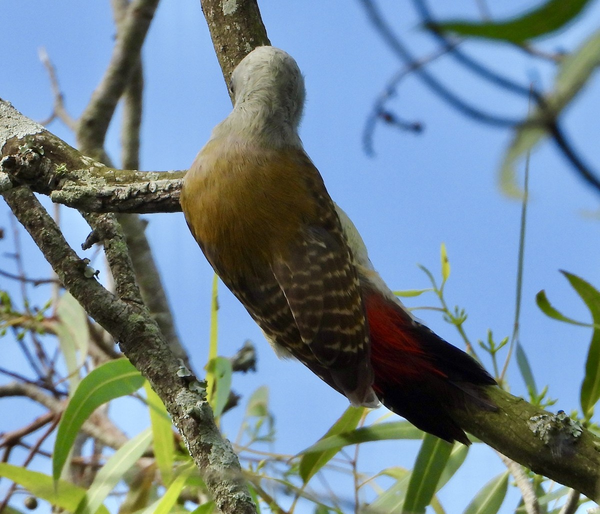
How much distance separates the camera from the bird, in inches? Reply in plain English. In camera coordinates, the bird has a depth of 14.6 in.
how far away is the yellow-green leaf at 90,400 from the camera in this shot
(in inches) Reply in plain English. Looking through the camera, the yellow-green leaf at 90,400 is about 15.8 in away.
